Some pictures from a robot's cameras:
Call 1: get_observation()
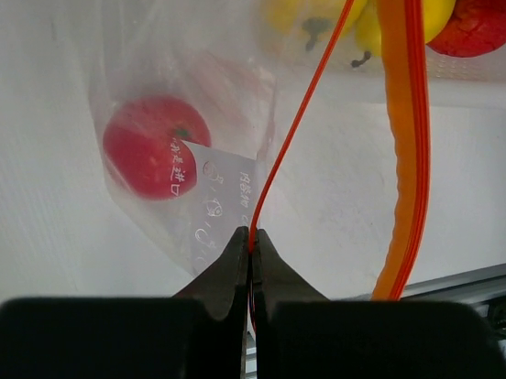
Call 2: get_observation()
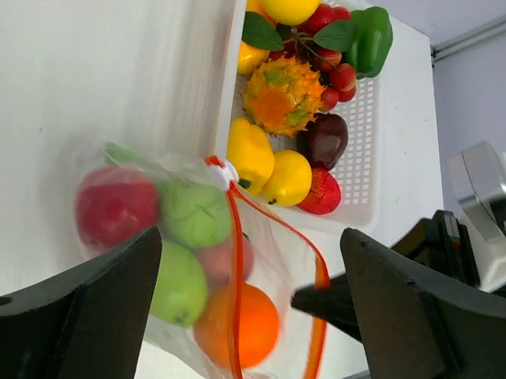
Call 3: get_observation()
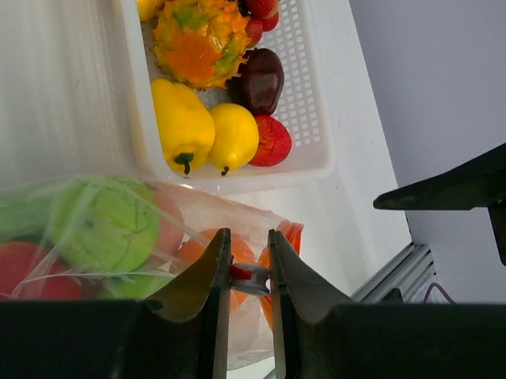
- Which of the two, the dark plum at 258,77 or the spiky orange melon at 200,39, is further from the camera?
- The dark plum
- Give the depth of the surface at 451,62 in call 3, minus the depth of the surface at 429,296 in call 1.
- 29.9 cm
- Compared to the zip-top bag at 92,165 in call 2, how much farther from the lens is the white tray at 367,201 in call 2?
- 11.2 cm
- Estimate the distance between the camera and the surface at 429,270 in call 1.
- 42.6 cm
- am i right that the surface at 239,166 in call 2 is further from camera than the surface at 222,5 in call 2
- No
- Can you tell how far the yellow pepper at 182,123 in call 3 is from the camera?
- 34.1 cm
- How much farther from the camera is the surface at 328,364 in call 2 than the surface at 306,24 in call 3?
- 7.8 cm
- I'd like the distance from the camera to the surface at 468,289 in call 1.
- 44.8 cm
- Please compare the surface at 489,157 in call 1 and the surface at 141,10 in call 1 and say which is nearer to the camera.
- The surface at 141,10 in call 1
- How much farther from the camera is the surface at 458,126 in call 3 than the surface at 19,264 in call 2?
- 41.7 cm
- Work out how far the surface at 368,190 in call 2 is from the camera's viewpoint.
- 50.6 cm
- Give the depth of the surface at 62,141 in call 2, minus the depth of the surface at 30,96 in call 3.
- 5.5 cm
